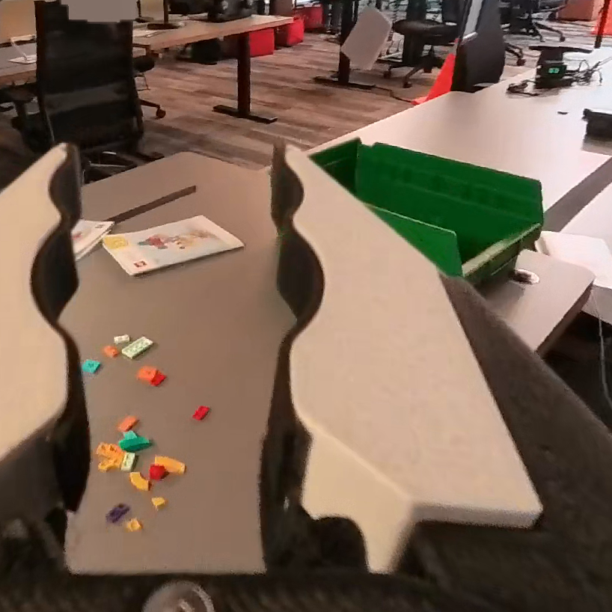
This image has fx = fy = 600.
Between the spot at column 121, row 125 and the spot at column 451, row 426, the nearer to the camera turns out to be the spot at column 451, row 426.
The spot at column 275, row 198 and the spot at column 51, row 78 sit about 98.2 in from each other.
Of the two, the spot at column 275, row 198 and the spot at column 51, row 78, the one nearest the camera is the spot at column 275, row 198.
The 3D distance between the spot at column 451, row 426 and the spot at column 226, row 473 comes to 18.5 in.
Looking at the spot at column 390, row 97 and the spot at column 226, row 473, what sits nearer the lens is the spot at column 226, row 473.
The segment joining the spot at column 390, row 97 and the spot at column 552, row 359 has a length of 163.5 in.
